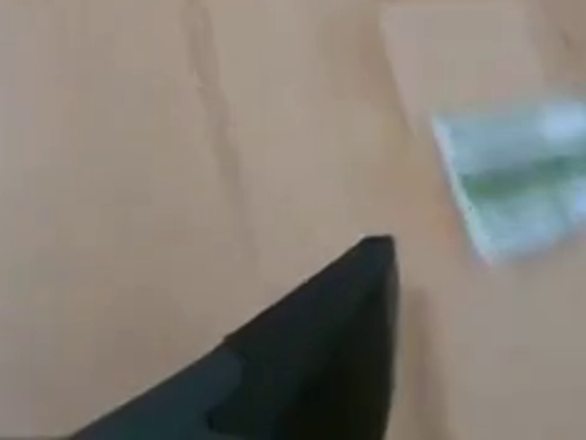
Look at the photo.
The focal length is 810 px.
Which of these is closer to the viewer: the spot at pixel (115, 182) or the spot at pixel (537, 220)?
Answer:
The spot at pixel (115, 182).
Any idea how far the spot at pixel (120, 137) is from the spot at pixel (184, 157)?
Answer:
1.3 centimeters.
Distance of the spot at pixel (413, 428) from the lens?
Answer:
17.3 centimeters.
